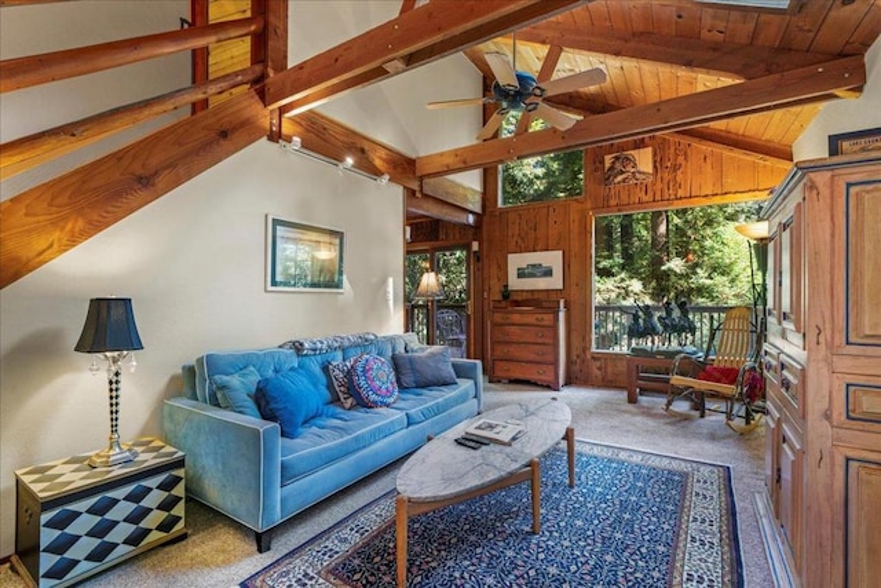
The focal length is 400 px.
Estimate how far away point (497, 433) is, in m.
2.344
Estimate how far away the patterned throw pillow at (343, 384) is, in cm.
305.4
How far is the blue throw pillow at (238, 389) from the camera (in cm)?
236.5
